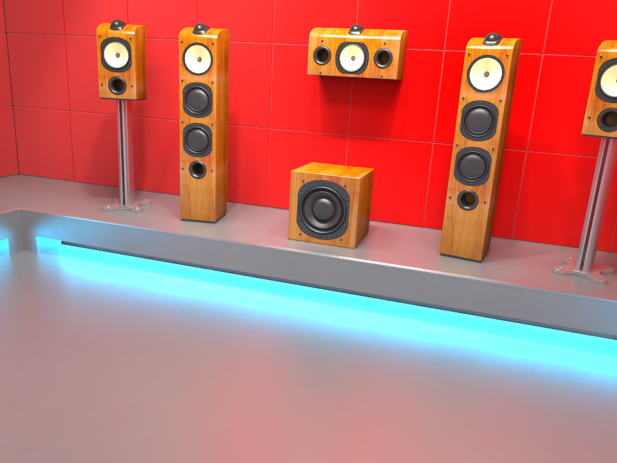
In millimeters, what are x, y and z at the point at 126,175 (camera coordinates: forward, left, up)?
(3129, 1067, 326)

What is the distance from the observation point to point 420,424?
5.69 ft

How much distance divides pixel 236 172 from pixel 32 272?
1.32 metres

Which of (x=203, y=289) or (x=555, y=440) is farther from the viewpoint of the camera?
(x=203, y=289)

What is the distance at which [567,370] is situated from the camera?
6.99ft

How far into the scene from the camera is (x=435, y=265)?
2509 millimetres

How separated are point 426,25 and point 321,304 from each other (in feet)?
5.28

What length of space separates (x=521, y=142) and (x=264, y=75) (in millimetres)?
1538

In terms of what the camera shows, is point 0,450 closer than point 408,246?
Yes

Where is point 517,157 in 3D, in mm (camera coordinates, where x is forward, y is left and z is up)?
(2919, -1141, 403)

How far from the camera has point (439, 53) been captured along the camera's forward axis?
2.91 metres

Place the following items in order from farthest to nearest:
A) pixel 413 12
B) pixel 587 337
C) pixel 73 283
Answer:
1. pixel 413 12
2. pixel 73 283
3. pixel 587 337

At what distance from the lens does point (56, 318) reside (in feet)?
7.60

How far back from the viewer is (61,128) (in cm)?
379

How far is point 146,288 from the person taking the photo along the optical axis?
2686 millimetres

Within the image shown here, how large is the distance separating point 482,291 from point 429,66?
51.8 inches

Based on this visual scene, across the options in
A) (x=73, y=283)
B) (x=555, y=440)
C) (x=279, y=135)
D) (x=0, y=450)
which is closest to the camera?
(x=0, y=450)

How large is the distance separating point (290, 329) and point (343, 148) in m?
1.30

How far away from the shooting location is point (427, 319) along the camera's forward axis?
2516 mm

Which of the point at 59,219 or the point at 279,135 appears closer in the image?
the point at 59,219

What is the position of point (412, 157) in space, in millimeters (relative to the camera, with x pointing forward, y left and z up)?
(3093, -602, 427)

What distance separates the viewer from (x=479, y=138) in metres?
2.45

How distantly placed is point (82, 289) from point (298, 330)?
3.66 feet
